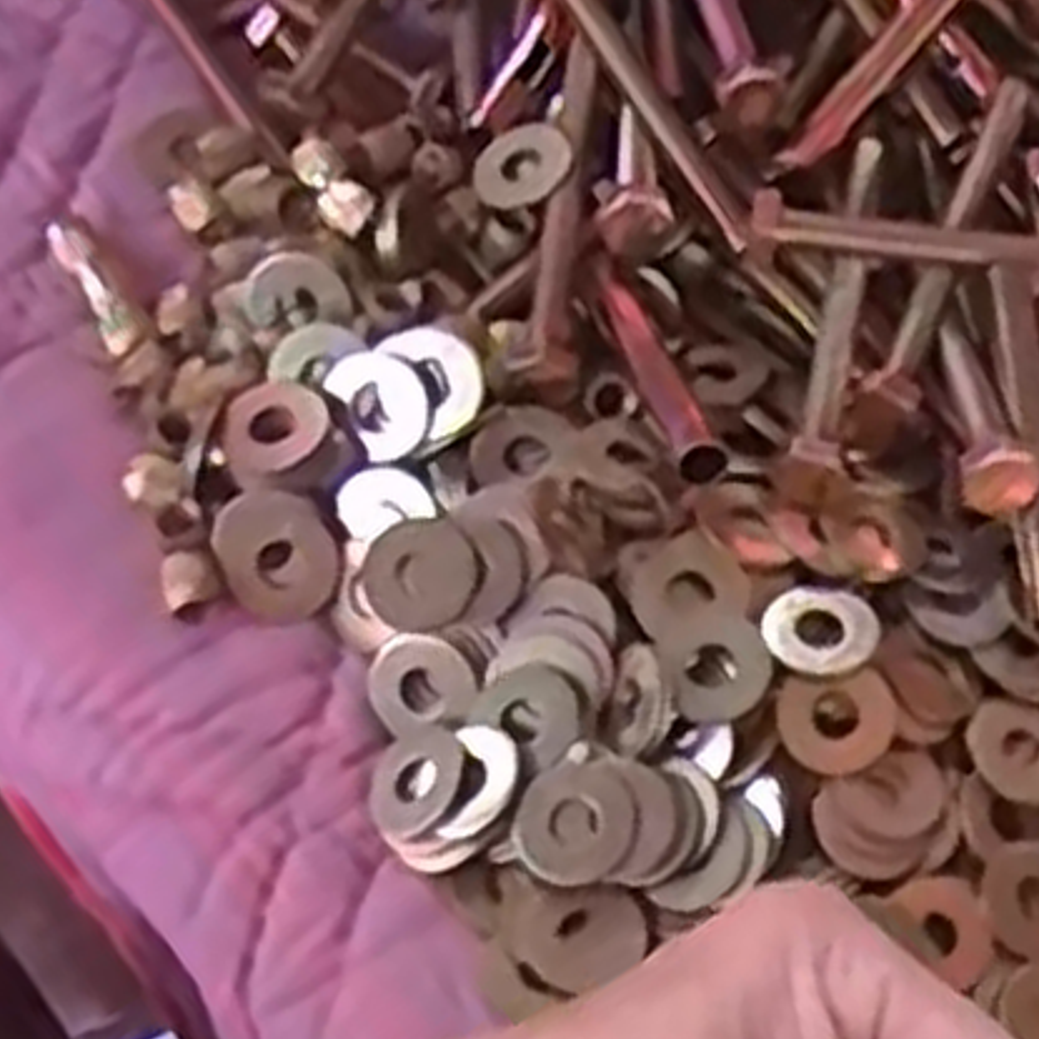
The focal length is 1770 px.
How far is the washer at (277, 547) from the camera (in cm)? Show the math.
Edges: (276, 488), (276, 623)
Real span ≈ 2.9 cm
Apparent span = 623 - 488 = 135 px
Distance from the camera = focal length * real span / apparent span = 1770 * 2.9 / 135 = 38.0 cm
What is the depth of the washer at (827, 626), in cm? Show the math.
Edges: (759, 631), (882, 631)
Real span ≈ 2.6 cm
Apparent span = 882 - 759 = 123 px
Distance from the camera = focal length * real span / apparent span = 1770 * 2.6 / 123 = 37.4 cm
